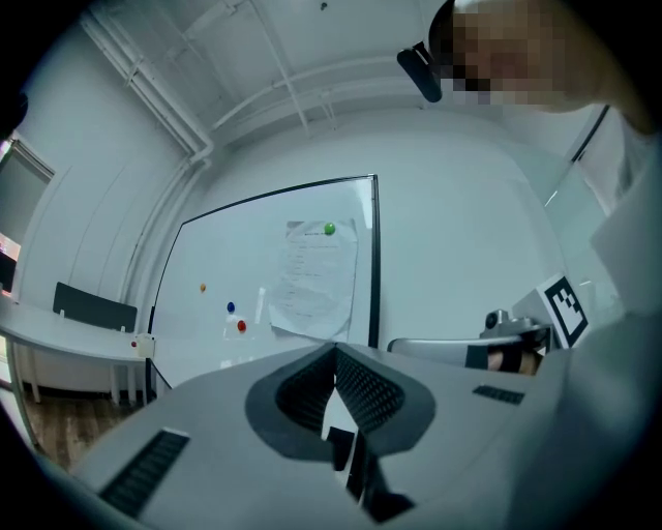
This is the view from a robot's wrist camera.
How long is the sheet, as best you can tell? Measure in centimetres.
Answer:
30.2
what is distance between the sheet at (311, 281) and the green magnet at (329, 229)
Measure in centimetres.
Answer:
14.6
